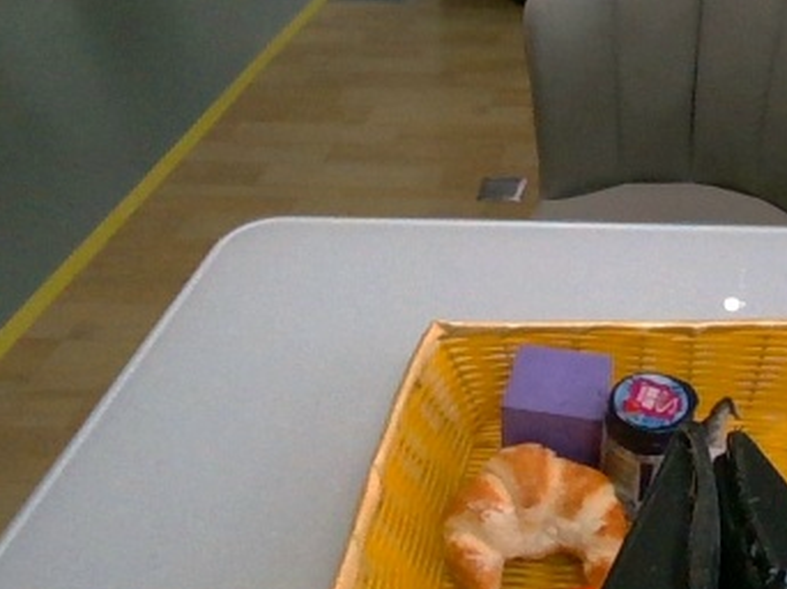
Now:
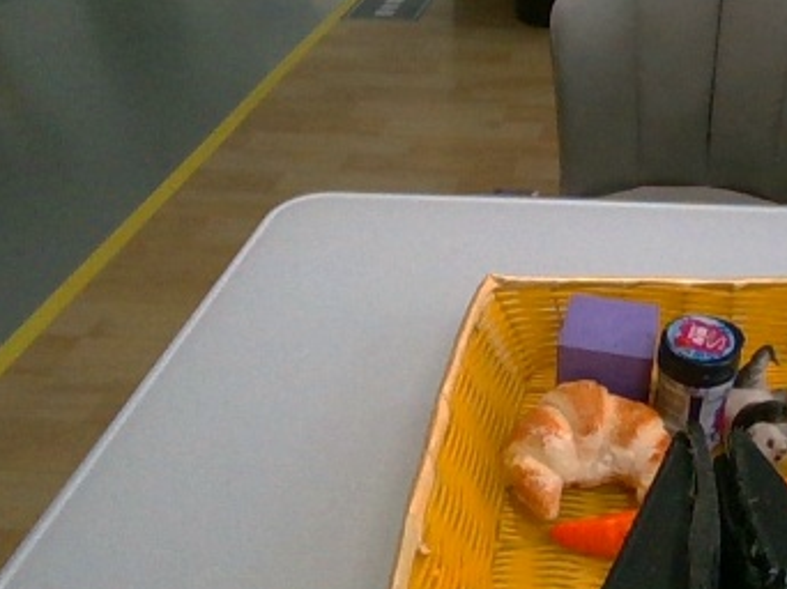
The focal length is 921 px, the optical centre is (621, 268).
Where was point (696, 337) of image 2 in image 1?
[645, 399]
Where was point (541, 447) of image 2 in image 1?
[480, 523]
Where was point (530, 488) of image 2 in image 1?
[467, 568]
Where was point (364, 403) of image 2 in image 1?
[306, 459]
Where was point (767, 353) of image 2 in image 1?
[727, 406]
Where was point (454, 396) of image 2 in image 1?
[388, 467]
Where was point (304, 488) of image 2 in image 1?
[236, 560]
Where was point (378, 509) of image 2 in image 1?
[312, 583]
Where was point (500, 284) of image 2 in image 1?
[446, 330]
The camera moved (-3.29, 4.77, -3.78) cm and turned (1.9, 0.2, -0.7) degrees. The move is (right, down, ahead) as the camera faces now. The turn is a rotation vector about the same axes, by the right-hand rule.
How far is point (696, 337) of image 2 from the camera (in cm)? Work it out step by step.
In image 1: (645, 399)
Lens distortion: small
With the camera's turn undone = (645, 399) rotated by (-1.9, -0.2, 0.7) degrees = (640, 431)
Shift in y = 431 − 337 = 94 px
Pixels from centre = 431 − 268 = 163 px
Depth = (focal length × move down − pixels from centre × move ahead) ÷ shift = (921 × 4.77 − 163 × (-3.78)) ÷ 94 = (4393.17 − (-616.14)) ÷ 94 = 5009.31 ÷ 94 = 53.3 cm
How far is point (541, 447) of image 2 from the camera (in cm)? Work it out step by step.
In image 1: (480, 523)
Lens distortion: small
With the camera's turn undone = (480, 523) rotated by (-1.9, -0.2, 0.7) degrees = (472, 555)
Shift in y = 555 − 447 = 108 px
Pixels from centre = 555 − 268 = 287 px
Depth = (focal length × move down − pixels from centre × move ahead) ÷ shift = (921 × 4.77 − 287 × (-3.78)) ÷ 108 = (4393.17 − (-1084.86)) ÷ 108 = 5478.03 ÷ 108 = 50.7 cm
